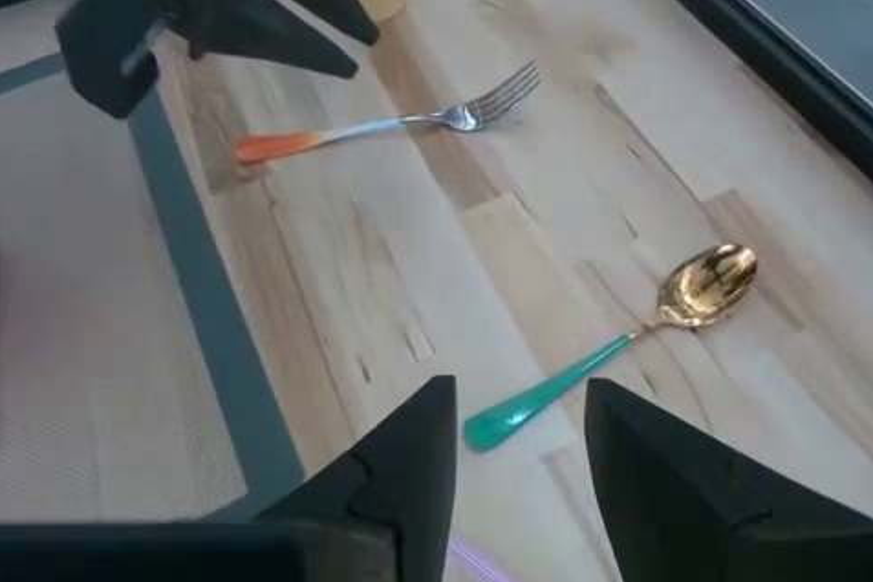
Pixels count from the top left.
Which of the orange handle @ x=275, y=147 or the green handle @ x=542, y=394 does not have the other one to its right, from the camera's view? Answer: the green handle
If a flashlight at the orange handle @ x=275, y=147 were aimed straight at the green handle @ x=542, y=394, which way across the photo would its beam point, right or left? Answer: right
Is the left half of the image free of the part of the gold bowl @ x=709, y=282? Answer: yes
